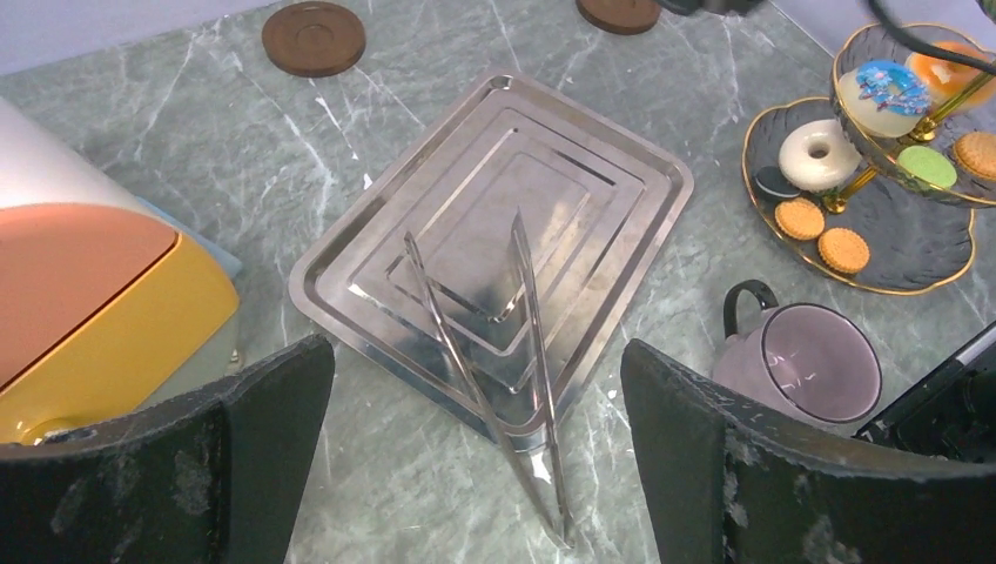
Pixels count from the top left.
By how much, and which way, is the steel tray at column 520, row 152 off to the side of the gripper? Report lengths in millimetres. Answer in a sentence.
Lining my fingers up with the steel tray at column 520, row 152 takes a sideways move of 28 mm right.
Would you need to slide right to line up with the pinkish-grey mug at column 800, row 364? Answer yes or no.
Yes.
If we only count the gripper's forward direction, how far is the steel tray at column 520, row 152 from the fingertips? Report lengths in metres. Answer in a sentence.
Measured along the approach axis, the fingertips are short of the steel tray at column 520, row 152 by 0.357 m.
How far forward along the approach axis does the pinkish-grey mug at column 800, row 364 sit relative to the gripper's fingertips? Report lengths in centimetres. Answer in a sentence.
The forward distance from the fingertips along the gripper's pointing direction to the pinkish-grey mug at column 800, row 364 is 13.2 cm.
